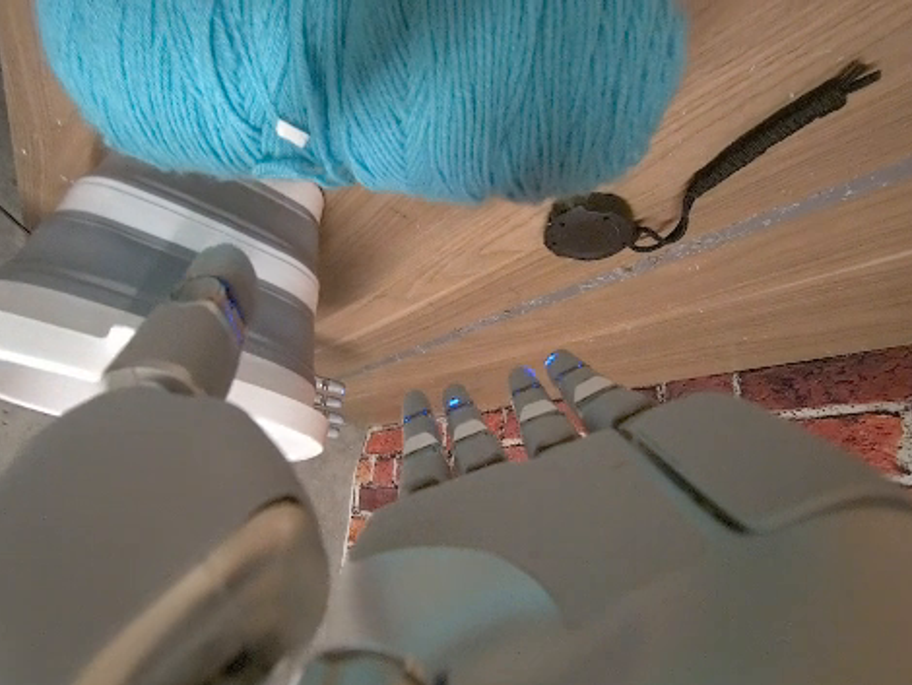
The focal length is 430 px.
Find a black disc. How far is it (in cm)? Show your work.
Pixel: (592, 229)
Edge pixels: (544, 228), (635, 228)
Apparent span = 635 − 544 = 91 px
Real span ≈ 6.7 cm
Distance = focal length × real span ÷ apparent span = 430 × 6.7 ÷ 91 = 31.7 cm
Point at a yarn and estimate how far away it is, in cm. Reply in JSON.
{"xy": [377, 78], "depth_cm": 18.0}
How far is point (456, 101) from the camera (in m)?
0.175
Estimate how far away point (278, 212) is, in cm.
32.2
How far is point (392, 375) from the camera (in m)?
0.755
